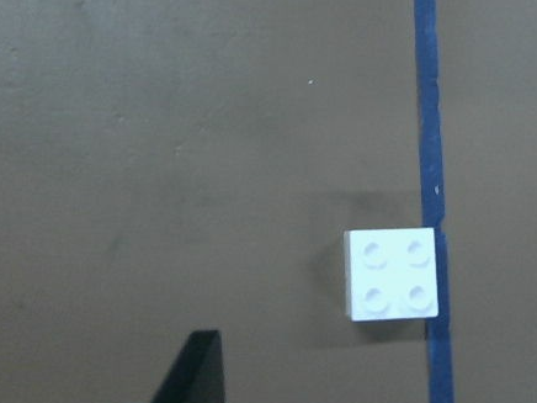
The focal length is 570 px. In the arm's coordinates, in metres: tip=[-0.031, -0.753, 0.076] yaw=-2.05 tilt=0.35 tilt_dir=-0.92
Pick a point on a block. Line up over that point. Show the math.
Block: pixel (389, 264)
Where the gripper would land: (362, 322)
Error right in the picture: about 0.010 m
Error up in the picture: about 0.021 m
Picture right, in the arm's axes = (cos(yaw), sin(yaw)) = (cos(-2.05), sin(-2.05)) = (-0.461, -0.887)
Picture up, in the arm's axes = (-sin(yaw), cos(yaw)) = (0.887, -0.461)
Move = error right * picture right + error up * picture up = 0.010 * (-0.461, -0.887) + 0.021 * (0.887, -0.461) = (0.014, -0.019) m
Target = tip + move = (-0.031, -0.753) + (0.014, -0.019) = (-0.017, -0.772) m
Length of the move = sqrt(0.014^2 + (-0.019)^2) = 0.024 m
Lined up to begin with (within 0.02 m)? 0.024 >= 0.02, so no
